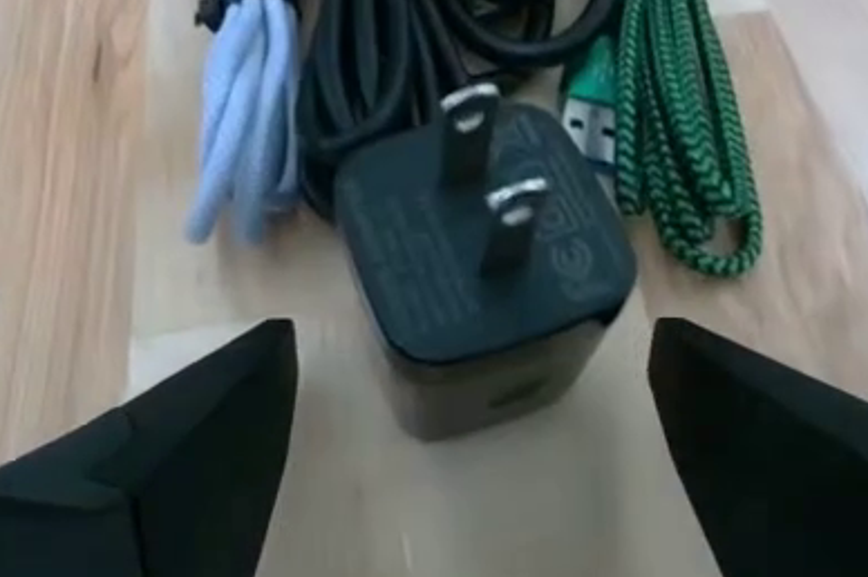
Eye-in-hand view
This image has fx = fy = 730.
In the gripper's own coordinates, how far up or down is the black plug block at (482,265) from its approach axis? up 2.1 cm
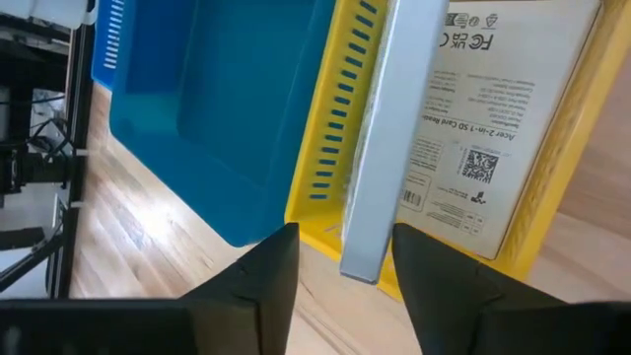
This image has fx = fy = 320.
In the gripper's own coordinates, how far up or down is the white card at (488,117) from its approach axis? up 3.3 cm
